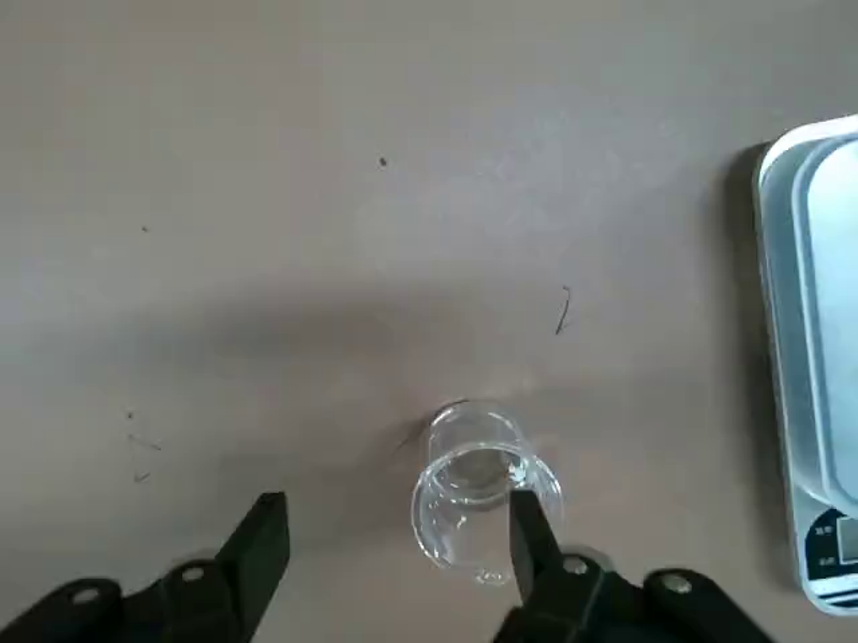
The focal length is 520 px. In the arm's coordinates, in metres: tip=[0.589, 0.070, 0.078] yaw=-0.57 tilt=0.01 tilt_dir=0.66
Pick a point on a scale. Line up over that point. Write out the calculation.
Scale: at (806, 181)
Spot straight below the gripper: (411, 431)
Error right in the image ≈ 0.142 m
Error up in the image ≈ 0.099 m
Image right, in the arm's axes = (cos(yaw), sin(yaw)) = (cos(-0.57), sin(-0.57)) = (0.842, -0.540)
Image up, in the arm's axes = (-sin(yaw), cos(yaw)) = (0.540, 0.842)
Move = error right * image right + error up * image up = 0.142 * (0.842, -0.540) + 0.099 * (0.540, 0.842) = (0.173, 0.007) m
Goal = tip + move = (0.589, 0.070) + (0.173, 0.007) = (0.762, 0.077) m
Length of the move = sqrt(0.173^2 + 0.007^2) = 0.173 m
Lined up before moving (within 0.02 m)? 0.173 >= 0.02, so no
